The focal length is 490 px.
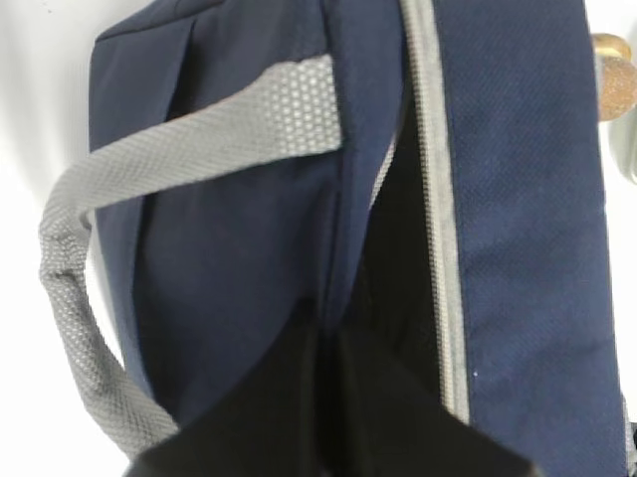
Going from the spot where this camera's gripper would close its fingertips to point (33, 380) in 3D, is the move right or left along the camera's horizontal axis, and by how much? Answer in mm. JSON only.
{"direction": "left", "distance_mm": 150}

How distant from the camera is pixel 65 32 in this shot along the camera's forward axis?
0.253m

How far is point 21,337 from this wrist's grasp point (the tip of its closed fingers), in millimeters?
206

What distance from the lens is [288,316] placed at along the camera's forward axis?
4.68 inches

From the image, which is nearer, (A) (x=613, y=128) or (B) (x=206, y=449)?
(B) (x=206, y=449)

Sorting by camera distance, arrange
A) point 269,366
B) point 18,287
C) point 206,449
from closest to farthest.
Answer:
point 206,449 < point 269,366 < point 18,287

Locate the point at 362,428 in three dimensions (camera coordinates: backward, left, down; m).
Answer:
(-0.067, -0.006, 0.028)

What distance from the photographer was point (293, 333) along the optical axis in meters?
0.098

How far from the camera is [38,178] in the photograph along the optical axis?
25.3 cm

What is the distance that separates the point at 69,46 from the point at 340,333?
233mm

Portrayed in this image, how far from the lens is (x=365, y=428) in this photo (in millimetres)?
67

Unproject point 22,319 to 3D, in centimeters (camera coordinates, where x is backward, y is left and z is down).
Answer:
(-25.4, 15.2, 5.0)

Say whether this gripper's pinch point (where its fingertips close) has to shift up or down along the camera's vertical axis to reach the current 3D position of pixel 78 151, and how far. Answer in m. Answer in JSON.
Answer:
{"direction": "up", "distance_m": 0.069}

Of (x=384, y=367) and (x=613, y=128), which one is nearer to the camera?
(x=384, y=367)

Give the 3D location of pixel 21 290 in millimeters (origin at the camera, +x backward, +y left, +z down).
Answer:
(-253, 152, 35)

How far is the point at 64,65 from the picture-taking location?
0.833 feet

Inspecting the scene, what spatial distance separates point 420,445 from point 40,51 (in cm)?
26.9

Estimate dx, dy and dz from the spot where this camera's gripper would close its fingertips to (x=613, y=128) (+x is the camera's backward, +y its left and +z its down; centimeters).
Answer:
(-27.1, -23.1, -10.6)

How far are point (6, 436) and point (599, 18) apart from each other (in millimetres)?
481

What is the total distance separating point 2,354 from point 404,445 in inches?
10.18

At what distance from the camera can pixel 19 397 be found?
0.255m

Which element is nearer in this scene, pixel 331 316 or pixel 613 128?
pixel 331 316

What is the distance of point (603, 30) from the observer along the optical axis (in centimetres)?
38.4

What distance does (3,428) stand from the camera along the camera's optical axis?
9.96 inches

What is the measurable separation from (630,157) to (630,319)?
0.135 meters

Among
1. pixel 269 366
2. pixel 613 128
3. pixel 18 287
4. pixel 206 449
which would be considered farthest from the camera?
pixel 613 128
